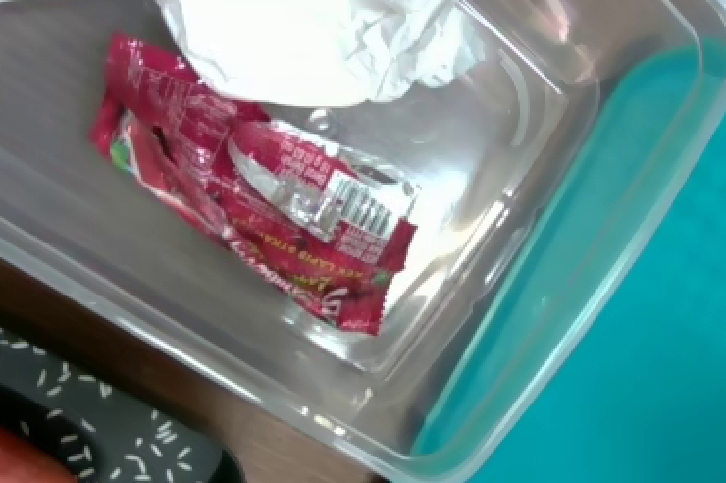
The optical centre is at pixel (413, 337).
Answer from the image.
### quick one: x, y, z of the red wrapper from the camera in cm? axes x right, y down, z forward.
(-4.9, -5.7, 25.7)

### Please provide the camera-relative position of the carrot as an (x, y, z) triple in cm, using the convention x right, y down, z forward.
(-15.5, 5.5, 24.4)

